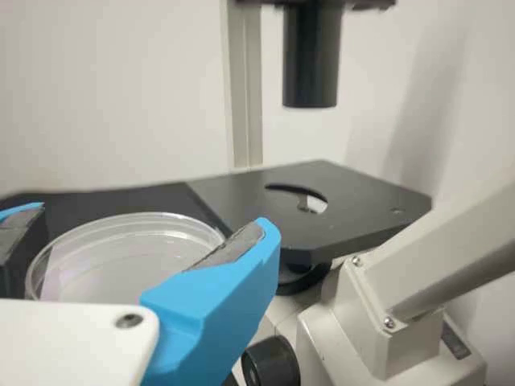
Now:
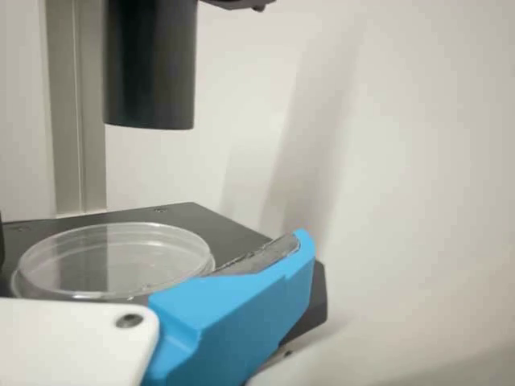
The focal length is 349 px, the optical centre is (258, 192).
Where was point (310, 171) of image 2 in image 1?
[418, 168]
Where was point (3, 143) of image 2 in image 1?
[172, 157]
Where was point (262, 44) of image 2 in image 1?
[377, 69]
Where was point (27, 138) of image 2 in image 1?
[187, 153]
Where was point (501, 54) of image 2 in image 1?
out of view
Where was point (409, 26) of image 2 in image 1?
[496, 52]
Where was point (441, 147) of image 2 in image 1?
out of view
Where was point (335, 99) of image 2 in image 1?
[438, 109]
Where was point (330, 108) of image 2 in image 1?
[435, 117]
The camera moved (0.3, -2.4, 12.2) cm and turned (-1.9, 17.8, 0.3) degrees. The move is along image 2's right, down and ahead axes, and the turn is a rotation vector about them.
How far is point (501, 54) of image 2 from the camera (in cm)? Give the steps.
In image 1: out of view, so can't triangulate
Depth by eye: about 21.5 cm
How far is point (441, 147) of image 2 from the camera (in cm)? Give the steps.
In image 1: out of view, so can't triangulate
Depth by eye: about 24.9 cm
